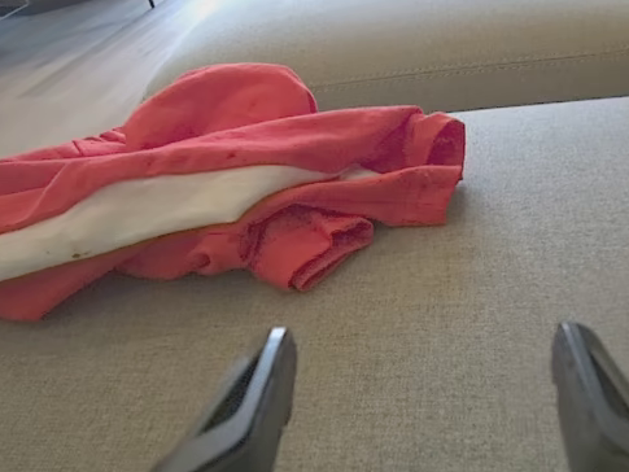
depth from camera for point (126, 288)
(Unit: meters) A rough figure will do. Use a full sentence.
From the look of it, point (126, 288) is 0.29 metres from the camera.
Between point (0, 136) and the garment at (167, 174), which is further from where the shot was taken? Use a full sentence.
Of the garment at (167, 174) and point (0, 136), the one sitting further away is point (0, 136).
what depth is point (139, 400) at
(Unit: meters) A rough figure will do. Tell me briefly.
Looking through the camera, point (139, 400) is about 0.24 metres away.
